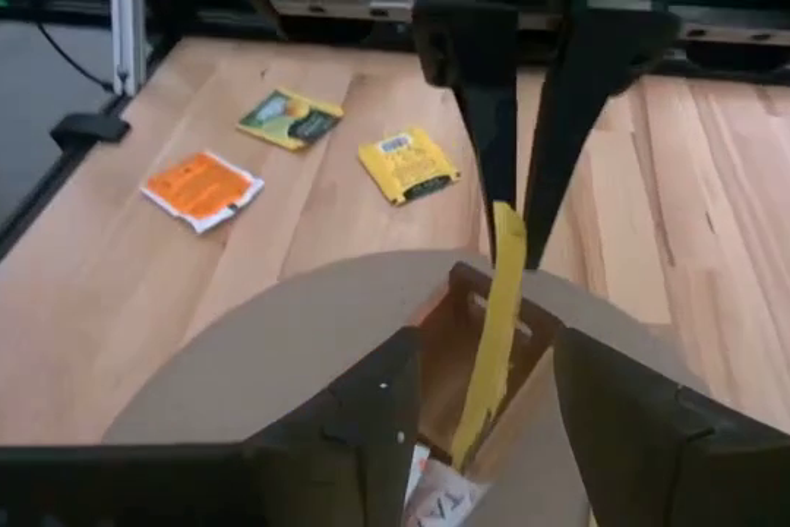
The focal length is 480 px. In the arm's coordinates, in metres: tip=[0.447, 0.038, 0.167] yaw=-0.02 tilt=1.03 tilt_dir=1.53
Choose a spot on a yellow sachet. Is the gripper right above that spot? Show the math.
Yellow sachet: at (496, 357)
Where the gripper would land: (464, 475)
Gap right in the picture ≈ 0.004 m
Gap up in the picture ≈ 0.010 m
Picture right, in the arm's axes = (cos(yaw), sin(yaw)) = (cos(-0.02), sin(-0.02)) = (1.000, -0.020)
Picture up, in the arm's axes = (-sin(yaw), cos(yaw)) = (0.020, 1.000)
Move = gap right × picture right + gap up × picture up = 0.004 × (1.000, -0.020) + 0.010 × (0.020, 1.000) = (0.004, 0.010) m
Goal = tip + move = (0.447, 0.038) + (0.004, 0.010) = (0.451, 0.048) m
Length of the move = √(0.004² + 0.010²) = 0.011 m
Lined up (within 0.02 m)? 0.011 < 0.02, so yes
